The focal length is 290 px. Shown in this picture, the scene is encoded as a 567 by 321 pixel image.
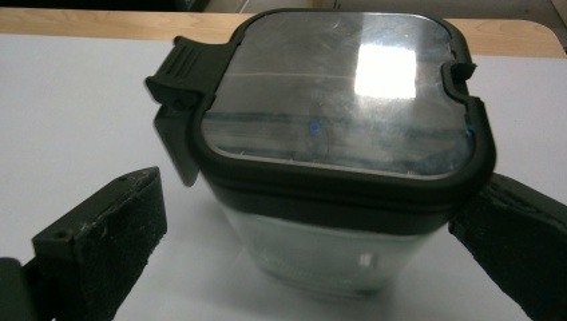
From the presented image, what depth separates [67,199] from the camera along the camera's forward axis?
171 mm

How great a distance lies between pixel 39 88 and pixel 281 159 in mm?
272

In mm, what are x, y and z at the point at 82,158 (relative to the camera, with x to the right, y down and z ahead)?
(-132, -1, 189)

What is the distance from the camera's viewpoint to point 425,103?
72 mm

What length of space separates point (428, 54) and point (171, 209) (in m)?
0.14

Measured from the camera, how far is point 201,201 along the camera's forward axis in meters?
0.16

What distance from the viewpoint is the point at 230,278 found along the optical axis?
13.5 centimetres

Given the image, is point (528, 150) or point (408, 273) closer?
point (408, 273)

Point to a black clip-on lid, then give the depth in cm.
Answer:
[334, 100], 7.6 cm

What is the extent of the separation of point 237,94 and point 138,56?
8.71 inches

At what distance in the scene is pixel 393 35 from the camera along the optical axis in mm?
90

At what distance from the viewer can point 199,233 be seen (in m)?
0.15

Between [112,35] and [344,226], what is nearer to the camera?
[344,226]

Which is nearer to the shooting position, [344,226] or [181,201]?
[344,226]

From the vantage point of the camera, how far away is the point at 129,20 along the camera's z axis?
338 mm

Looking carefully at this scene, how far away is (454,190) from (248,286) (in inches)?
4.07

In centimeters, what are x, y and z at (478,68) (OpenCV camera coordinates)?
(14.0, -6.5, 20.7)

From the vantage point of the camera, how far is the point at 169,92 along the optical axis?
0.09m
